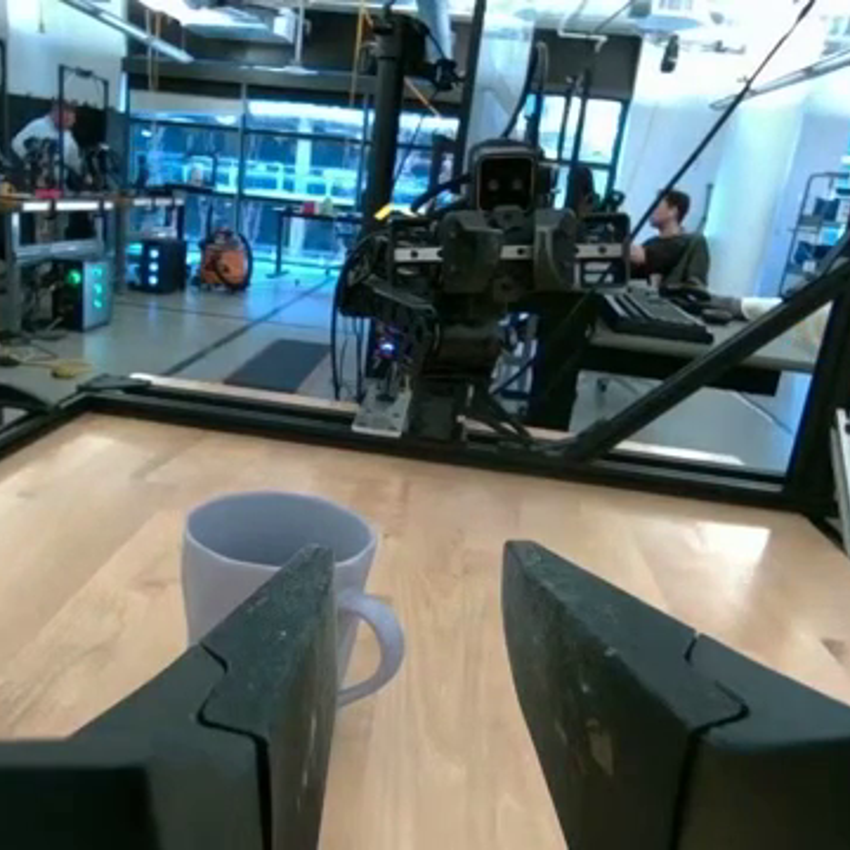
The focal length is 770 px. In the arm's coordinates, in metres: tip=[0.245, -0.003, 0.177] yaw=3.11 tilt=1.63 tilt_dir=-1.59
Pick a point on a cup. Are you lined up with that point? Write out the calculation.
Cup: at (251, 530)
Going straight down, the gripper lands: below the picture
Gap right in the picture ≈ -0.047 m
Gap up in the picture ≈ 0.257 m
Picture right, in the arm's axes = (cos(yaw), sin(yaw)) = (cos(3.11), sin(3.11)) = (-1.000, 0.032)
Picture up, in the arm's axes = (-sin(yaw), cos(yaw)) = (-0.032, -1.000)
Move = gap right × picture right + gap up × picture up = -0.047 × (-1.000, 0.032) + 0.257 × (-0.032, -1.000) = (0.039, -0.259) m
Goal = tip + move = (0.245, -0.003) + (0.039, -0.259) = (0.284, -0.262) m
Length of the move = √(0.039² + (-0.259)²) = 0.262 m
Lined up (within 0.02 m)? 0.262 ≥ 0.02, so no
